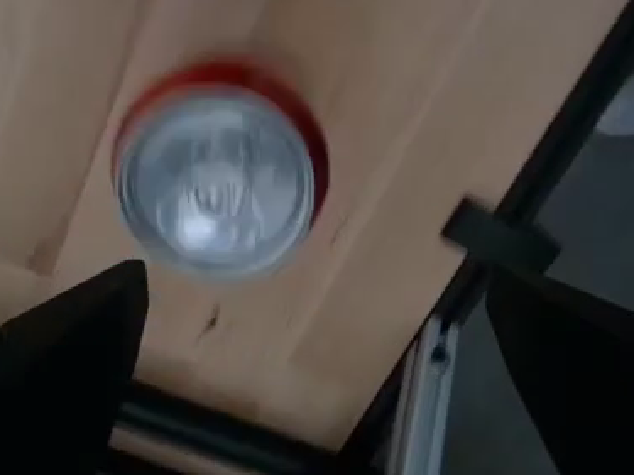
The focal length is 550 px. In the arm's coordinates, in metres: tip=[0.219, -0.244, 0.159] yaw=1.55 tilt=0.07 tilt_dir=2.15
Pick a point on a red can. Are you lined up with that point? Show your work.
Red can: at (218, 190)
Going straight down, the gripper lands at: (300, 215)
Error right in the image ≈ -0.022 m
Error up in the image ≈ 0.008 m
Image right, in the arm's axes = (cos(yaw), sin(yaw)) = (cos(1.55), sin(1.55)) = (0.021, 1.000)
Image up, in the arm's axes = (-sin(yaw), cos(yaw)) = (-1.000, 0.021)
Move = error right × image right + error up × image up = -0.022 × (0.021, 1.000) + 0.008 × (-1.000, 0.021) = (-0.008, -0.022) m
Target = tip + move = (0.219, -0.244) + (-0.008, -0.022) = (0.211, -0.266) m
Distance to move = √((-0.008)² + (-0.022)²) = 0.023 m
Lined up (within 0.02 m)? 0.023 ≥ 0.02, so no
